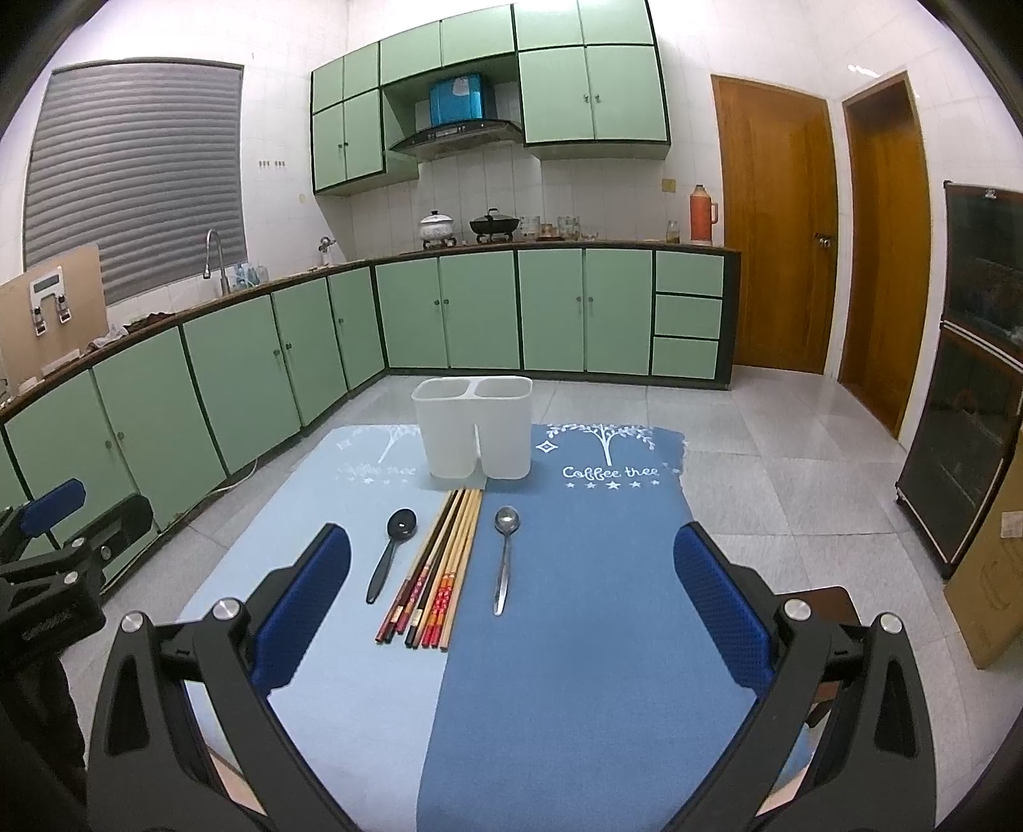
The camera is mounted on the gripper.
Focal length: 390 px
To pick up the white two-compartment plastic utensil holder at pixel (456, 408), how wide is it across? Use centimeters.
14.2 centimeters
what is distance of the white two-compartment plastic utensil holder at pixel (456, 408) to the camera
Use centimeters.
48.2 centimeters
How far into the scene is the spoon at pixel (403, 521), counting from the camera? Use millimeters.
440 millimeters
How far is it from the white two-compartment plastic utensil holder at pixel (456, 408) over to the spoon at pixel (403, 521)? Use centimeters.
15.2 centimeters
